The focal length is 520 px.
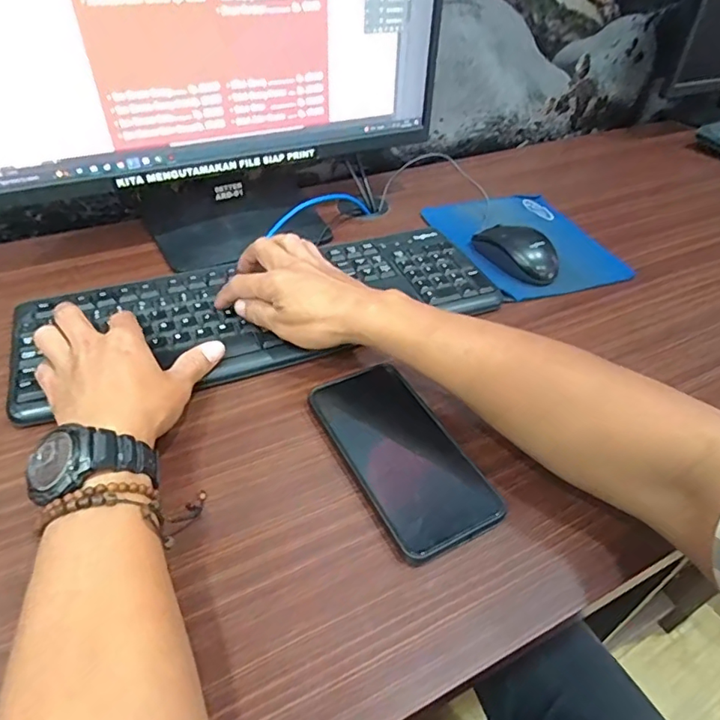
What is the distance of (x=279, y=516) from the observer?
0.35 m

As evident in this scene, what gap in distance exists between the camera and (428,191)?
70.0 centimetres

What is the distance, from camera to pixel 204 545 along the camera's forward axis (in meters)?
0.33

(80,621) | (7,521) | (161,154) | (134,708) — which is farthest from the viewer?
(161,154)

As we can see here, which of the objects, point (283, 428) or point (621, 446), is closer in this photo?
point (621, 446)

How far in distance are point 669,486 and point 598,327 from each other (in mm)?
253

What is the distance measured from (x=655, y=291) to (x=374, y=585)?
455mm

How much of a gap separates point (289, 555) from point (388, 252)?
346 mm

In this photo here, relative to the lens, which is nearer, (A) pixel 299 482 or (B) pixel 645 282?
(A) pixel 299 482

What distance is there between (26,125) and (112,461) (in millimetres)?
360

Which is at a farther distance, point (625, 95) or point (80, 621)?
point (625, 95)

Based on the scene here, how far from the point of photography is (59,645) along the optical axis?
22.3cm

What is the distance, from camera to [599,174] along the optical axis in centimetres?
83.7

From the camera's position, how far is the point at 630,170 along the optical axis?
2.801 ft

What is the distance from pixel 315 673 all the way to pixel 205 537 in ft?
0.36

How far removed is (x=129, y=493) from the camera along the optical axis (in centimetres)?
28.2

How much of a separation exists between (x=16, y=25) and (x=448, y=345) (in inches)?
17.15

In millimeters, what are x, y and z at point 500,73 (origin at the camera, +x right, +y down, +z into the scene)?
(212, -430, 792)

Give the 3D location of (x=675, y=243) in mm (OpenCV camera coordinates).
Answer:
(403, -148, 666)

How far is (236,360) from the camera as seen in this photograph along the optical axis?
0.44 meters

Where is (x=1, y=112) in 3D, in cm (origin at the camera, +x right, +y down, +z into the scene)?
(-31.0, -21.4, 45.7)

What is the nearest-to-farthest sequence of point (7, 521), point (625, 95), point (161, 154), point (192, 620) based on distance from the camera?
point (192, 620) < point (7, 521) < point (161, 154) < point (625, 95)

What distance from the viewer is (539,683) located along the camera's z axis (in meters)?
0.55
